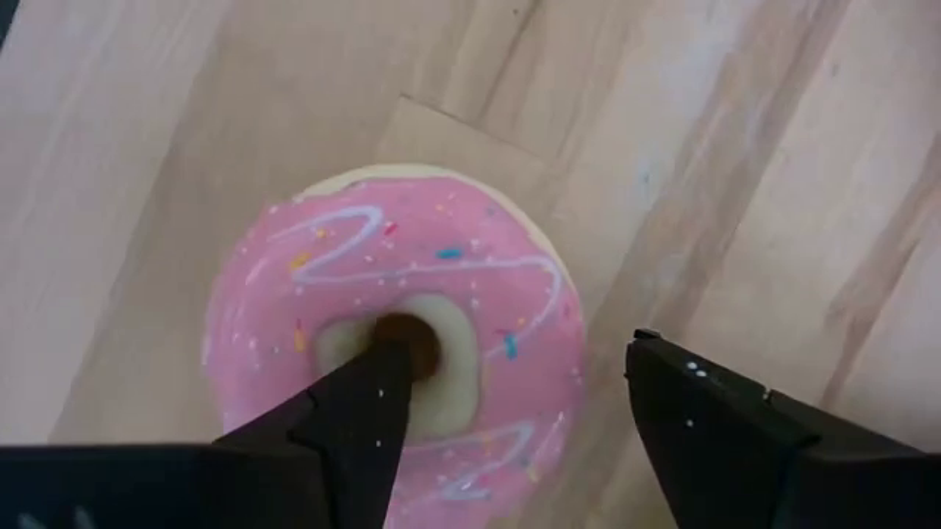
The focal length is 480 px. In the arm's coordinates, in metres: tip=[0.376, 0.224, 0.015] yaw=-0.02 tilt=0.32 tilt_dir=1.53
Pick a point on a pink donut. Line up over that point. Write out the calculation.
Pink donut: at (441, 265)
Spot straight below the gripper: (518, 347)
Gap right in the picture ≈ -0.016 m
Gap up in the picture ≈ 0.020 m
Picture right, in the arm's axes = (cos(yaw), sin(yaw)) = (cos(-0.02), sin(-0.02)) = (1.000, -0.020)
Picture up, in the arm's axes = (-sin(yaw), cos(yaw)) = (0.020, 1.000)
Move = gap right × picture right + gap up × picture up = -0.016 × (1.000, -0.020) + 0.020 × (0.020, 1.000) = (-0.016, 0.020) m
Goal = tip + move = (0.376, 0.224) + (-0.016, 0.020) = (0.360, 0.244) m
Length of the move = √((-0.016)² + 0.020²) = 0.026 m
Lined up already (within 0.02 m)? 0.026 ≥ 0.02, so no
